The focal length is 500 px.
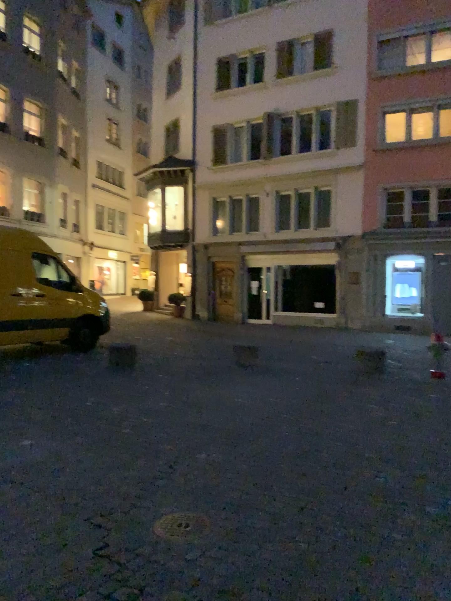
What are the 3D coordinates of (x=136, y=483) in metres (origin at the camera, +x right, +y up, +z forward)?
(-0.59, -1.27, 3.34)

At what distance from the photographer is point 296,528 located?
9.02 ft

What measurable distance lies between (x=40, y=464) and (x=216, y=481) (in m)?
1.34

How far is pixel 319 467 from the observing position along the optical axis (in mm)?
3727

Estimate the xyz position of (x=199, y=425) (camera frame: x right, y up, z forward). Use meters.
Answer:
(-0.24, -1.27, 4.83)

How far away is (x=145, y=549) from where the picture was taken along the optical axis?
251cm

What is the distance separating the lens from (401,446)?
4.28m

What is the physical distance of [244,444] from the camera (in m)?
4.27

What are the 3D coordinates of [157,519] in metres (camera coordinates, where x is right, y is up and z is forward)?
(-0.38, -1.28, 2.84)

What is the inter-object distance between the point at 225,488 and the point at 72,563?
3.80 feet

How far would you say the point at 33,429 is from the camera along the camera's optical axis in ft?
14.8

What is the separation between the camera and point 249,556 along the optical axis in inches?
97.0

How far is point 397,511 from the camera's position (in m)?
2.96

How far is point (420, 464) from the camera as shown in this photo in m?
3.81
